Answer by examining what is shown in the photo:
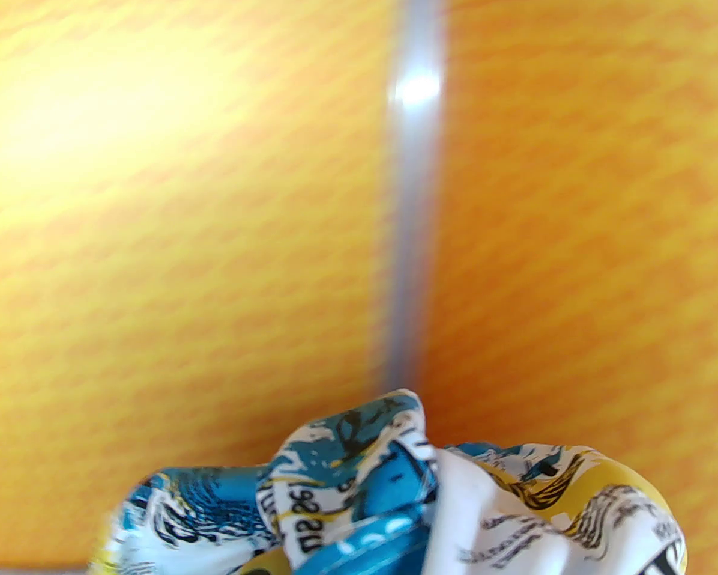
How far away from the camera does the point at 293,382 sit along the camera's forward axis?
0.54m

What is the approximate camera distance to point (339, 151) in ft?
1.56

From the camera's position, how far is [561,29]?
33.1 centimetres

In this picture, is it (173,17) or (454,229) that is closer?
(173,17)

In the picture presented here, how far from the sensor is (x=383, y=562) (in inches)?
2.40

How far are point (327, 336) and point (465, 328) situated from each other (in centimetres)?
18.3

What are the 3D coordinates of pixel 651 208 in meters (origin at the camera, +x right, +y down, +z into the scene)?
(0.270, -0.077, 0.291)

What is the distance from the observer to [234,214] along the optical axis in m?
0.43

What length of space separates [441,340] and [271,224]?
0.878 feet

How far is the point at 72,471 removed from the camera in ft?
1.28

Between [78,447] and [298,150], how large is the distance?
472 mm

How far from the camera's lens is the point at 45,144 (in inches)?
11.61

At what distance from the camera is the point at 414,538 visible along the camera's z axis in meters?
0.07

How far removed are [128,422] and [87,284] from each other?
0.18 metres

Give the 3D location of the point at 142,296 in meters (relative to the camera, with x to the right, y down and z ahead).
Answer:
(-0.241, 0.007, 0.401)

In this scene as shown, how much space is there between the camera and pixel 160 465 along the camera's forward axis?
1.513 ft

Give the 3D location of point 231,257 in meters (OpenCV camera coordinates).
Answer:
(-0.145, -0.035, 0.445)

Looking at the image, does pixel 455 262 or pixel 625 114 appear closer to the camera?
pixel 625 114

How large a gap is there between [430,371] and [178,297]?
0.35 meters

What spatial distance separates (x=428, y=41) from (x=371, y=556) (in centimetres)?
57.6

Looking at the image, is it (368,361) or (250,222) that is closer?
(250,222)

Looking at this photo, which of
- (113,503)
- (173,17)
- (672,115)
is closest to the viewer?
(672,115)

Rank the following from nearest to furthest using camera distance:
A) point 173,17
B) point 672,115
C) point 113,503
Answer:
point 672,115 → point 173,17 → point 113,503
